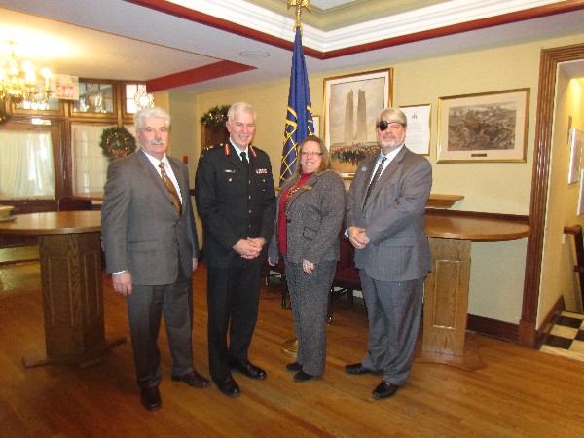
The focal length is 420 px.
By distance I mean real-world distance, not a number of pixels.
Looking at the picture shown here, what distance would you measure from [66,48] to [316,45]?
295cm

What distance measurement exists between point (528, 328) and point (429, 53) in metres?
2.36

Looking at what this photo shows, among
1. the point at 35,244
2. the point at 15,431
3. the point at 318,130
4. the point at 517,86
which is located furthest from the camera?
the point at 35,244

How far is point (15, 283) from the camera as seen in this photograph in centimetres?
483

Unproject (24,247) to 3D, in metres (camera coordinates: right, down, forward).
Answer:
(-3.92, 0.42, 6.10)

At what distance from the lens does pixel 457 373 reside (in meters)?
2.69

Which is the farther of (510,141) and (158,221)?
(510,141)

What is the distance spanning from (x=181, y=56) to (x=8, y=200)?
12.0 feet

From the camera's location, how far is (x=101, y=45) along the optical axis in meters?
4.51

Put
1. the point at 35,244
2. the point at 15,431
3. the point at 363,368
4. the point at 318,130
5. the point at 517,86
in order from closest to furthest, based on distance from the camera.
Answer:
1. the point at 15,431
2. the point at 363,368
3. the point at 517,86
4. the point at 318,130
5. the point at 35,244

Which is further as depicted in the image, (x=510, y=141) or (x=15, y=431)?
(x=510, y=141)

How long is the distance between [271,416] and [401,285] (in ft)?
3.23

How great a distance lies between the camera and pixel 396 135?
228 cm

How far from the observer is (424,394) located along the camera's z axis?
95.5 inches

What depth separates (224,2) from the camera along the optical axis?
2.92 meters

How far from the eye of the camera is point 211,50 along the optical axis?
359 centimetres

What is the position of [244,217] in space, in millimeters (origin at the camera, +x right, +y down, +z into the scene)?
(-260, -8, 2291)

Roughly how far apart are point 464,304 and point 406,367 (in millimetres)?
670

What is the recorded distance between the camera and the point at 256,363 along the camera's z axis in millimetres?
2775

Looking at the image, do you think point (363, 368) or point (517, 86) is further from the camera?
point (517, 86)

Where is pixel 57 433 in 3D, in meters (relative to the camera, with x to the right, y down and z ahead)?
(-1.14, 1.05, 2.03)

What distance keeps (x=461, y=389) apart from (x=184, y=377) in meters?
1.66

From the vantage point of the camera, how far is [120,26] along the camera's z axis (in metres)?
3.03
